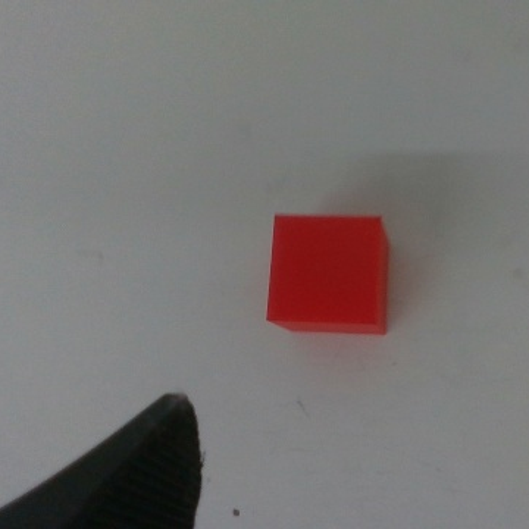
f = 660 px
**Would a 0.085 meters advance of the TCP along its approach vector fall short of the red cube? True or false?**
true

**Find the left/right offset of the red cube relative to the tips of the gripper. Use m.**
left by 0.023 meters

